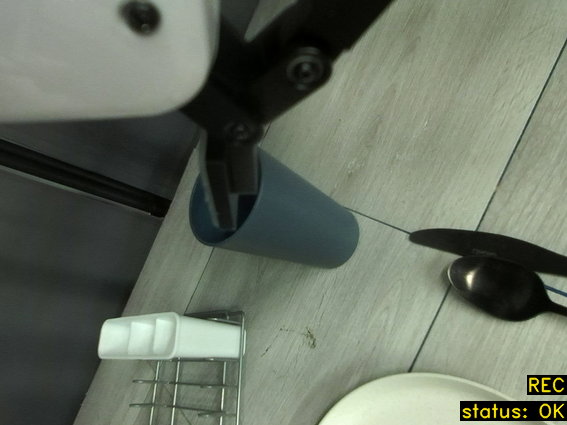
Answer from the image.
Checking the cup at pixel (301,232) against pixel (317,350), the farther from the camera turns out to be pixel (317,350).
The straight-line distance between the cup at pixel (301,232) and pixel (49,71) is 11 inches.
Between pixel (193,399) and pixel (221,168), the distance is 18 inches.
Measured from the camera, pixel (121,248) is 29 inches away.
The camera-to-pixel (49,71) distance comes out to 3 inches.
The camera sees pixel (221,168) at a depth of 5 inches.
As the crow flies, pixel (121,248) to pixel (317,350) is 18 inches.
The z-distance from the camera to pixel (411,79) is 17 inches.
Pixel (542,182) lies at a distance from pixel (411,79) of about 7 inches.
